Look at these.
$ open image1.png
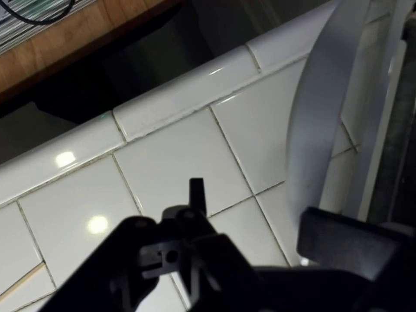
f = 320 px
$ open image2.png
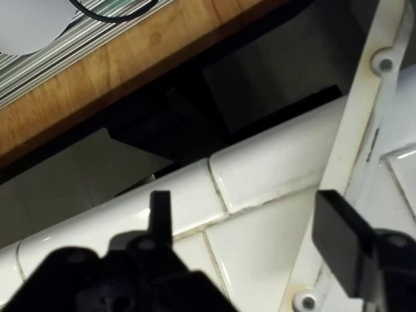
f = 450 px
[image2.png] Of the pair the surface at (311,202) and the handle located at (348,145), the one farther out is the surface at (311,202).
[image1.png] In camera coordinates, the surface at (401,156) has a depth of 26.0 cm.
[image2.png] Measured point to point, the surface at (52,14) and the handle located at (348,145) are 34.0 cm apart.
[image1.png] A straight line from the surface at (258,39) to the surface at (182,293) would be 27.4 cm long.
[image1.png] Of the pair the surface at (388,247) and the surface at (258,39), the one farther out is the surface at (258,39).
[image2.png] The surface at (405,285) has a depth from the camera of 10.2 cm.
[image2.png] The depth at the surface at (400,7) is 23.1 cm.
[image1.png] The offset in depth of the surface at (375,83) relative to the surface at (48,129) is -80.4 cm.
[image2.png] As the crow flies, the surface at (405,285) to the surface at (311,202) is 16.9 cm.
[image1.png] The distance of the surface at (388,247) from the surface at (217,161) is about 21.8 cm.
